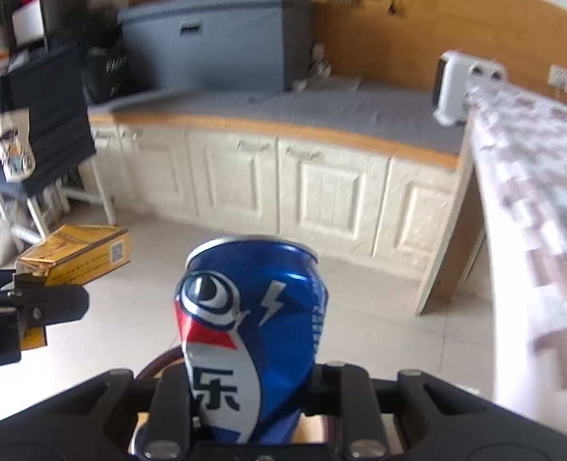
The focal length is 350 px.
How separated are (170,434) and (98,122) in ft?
5.037

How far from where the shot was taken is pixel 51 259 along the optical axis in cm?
15.6

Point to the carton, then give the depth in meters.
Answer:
[77, 252], 0.166 meters

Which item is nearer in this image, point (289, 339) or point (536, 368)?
point (289, 339)

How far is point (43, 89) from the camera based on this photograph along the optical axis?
0.919 m

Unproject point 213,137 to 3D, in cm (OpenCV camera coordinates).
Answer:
(-24.1, -32.7, 117.9)

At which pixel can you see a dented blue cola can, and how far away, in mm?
[251,336], 85 mm

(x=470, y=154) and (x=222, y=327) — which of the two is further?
(x=470, y=154)

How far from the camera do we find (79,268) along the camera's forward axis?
166 millimetres

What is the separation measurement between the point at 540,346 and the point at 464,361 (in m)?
0.959

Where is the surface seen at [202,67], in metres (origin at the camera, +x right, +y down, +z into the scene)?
(-0.310, -0.646, 1.242)

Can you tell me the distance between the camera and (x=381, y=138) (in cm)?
94.1

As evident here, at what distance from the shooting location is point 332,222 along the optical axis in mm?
1211

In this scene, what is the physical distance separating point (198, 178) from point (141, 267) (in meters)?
0.412

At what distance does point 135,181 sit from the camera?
1465mm

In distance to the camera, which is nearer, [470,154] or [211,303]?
[211,303]

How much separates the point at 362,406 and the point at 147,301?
1.208 m

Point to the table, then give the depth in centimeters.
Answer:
(543, 294), 17.4 centimeters

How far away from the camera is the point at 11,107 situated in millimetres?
822

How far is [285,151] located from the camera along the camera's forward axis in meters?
1.115
